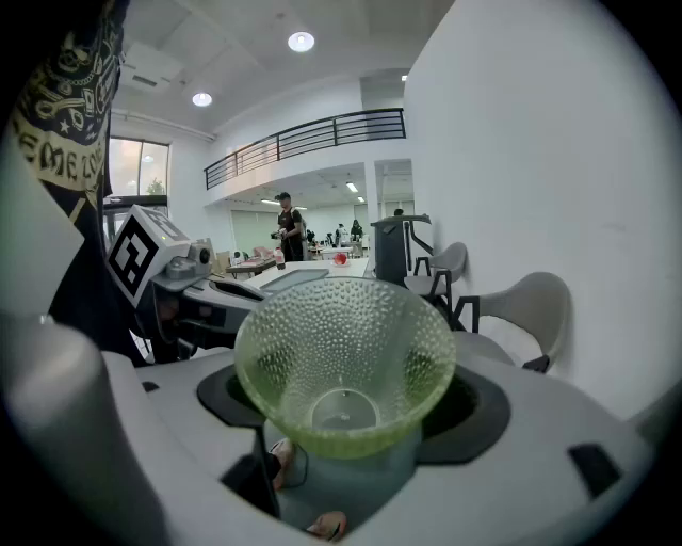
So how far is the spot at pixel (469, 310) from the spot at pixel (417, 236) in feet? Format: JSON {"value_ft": 3.1}
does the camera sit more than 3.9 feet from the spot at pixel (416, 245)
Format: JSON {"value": true}
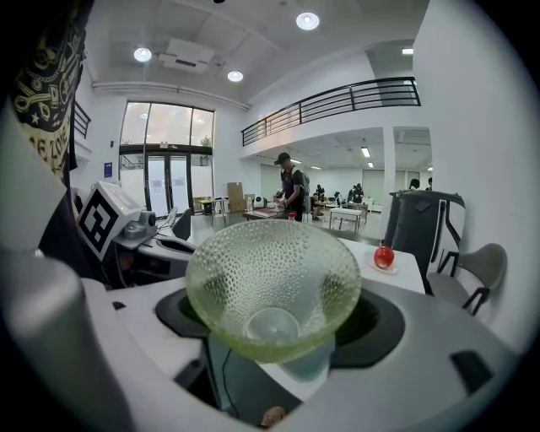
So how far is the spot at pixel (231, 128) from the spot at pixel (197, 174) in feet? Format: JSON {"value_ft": 8.3}
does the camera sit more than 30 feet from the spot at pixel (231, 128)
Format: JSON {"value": false}
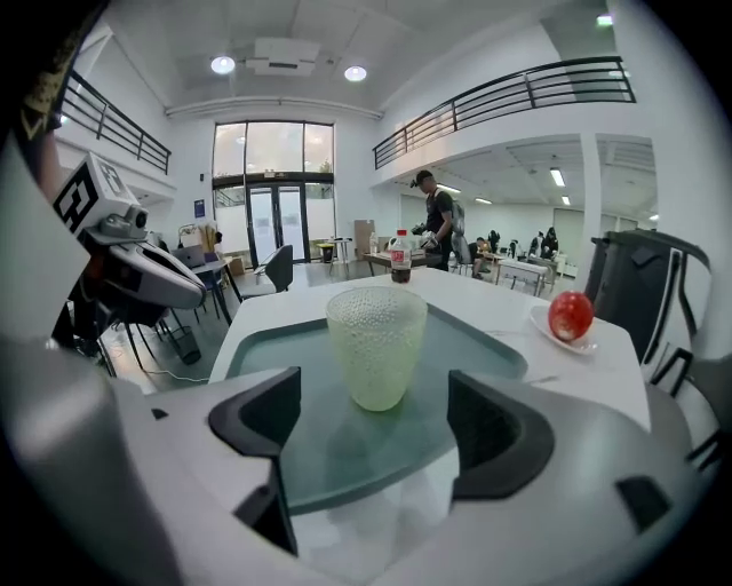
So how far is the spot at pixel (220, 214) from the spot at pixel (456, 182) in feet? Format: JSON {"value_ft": 23.0}
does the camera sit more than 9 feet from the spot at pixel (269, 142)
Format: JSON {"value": true}
